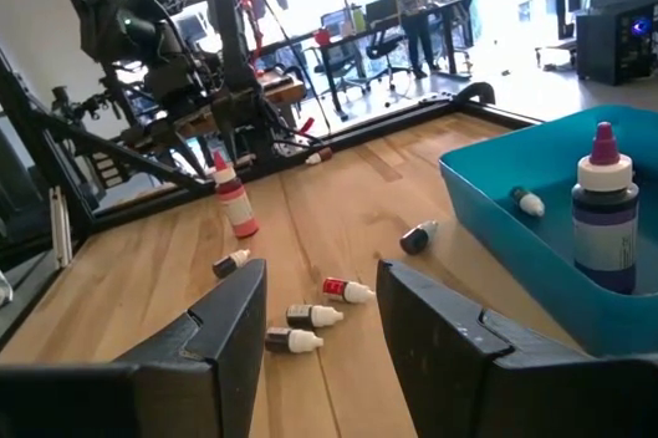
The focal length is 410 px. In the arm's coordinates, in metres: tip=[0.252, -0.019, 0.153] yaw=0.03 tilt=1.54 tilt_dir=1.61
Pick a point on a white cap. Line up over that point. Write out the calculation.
White cap: at (302, 340)
Where the gripper would land: below the image
Gap right in the image: about -0.055 m
Gap up in the image: about 0.162 m
Image right, in the arm's axes = (cos(yaw), sin(yaw)) = (cos(0.03), sin(0.03)) = (1.000, 0.030)
Image up, in the arm's axes = (-sin(yaw), cos(yaw)) = (-0.030, 1.000)
Move = gap right * image right + gap up * image up = -0.055 * (1.000, 0.030) + 0.162 * (-0.030, 1.000) = (-0.060, 0.160) m
New position = tip + move = (0.252, -0.019) + (-0.060, 0.160) = (0.192, 0.141) m
Length of the move = sqrt((-0.060)^2 + 0.160^2) = 0.171 m
Lined up before moving (within 0.02 m)? 0.171 >= 0.02, so no
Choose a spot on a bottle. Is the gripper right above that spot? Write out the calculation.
Bottle: at (605, 191)
Where the gripper would land: below the image
Gap right in the image: about 0.162 m
Gap up in the image: about 0.140 m
Image right, in the arm's axes = (cos(yaw), sin(yaw)) = (cos(0.03), sin(0.03)) = (1.000, 0.030)
Image up, in the arm's axes = (-sin(yaw), cos(yaw)) = (-0.030, 1.000)
Move = gap right * image right + gap up * image up = 0.162 * (1.000, 0.030) + 0.140 * (-0.030, 1.000) = (0.158, 0.145) m
New position = tip + move = (0.252, -0.019) + (0.158, 0.145) = (0.410, 0.126) m
Length of the move = sqrt(0.158^2 + 0.145^2) = 0.214 m
Lined up (within 0.02 m)? 0.214 >= 0.02, so no
